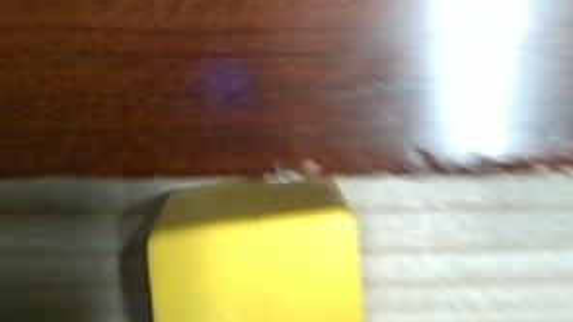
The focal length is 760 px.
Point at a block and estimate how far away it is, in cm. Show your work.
Location: (258, 301)
Opposite edges: (152, 311), (360, 294)
Apparent size = √((360 − 152)² + (311 − 294)²) = 209 px
True size ≈ 5.1 cm
Depth = focal length × true size ÷ apparent size = 760 × 5.1 ÷ 209 = 18.5 cm
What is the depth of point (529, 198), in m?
0.241
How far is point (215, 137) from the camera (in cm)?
13.8
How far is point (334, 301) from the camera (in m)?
0.189
